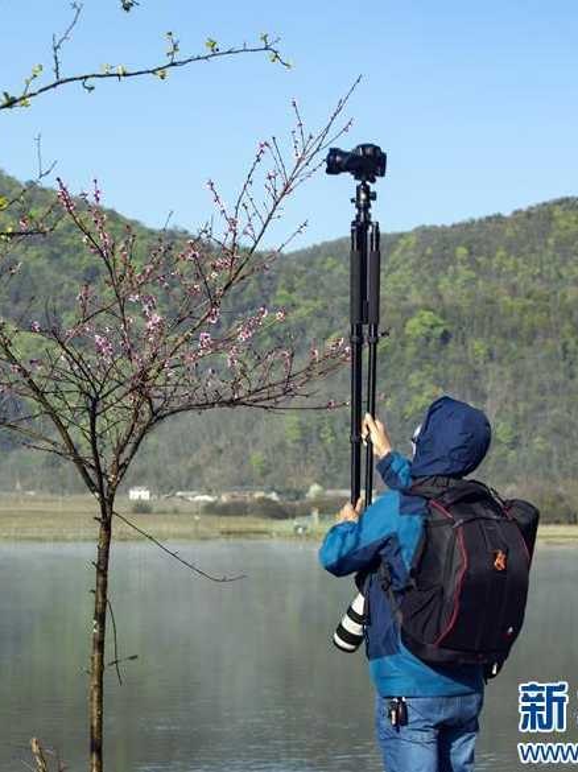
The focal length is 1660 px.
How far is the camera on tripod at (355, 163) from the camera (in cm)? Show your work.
Edge pixels: (325, 158), (386, 165)
Physical size ~ 18.3 cm
Apparent size = sqrt((386 - 325)**2 + (165 - 158)**2) = 61 px
Distance = focal length * physical size / apparent size = 1660 * 18.3 / 61 = 498.0 cm
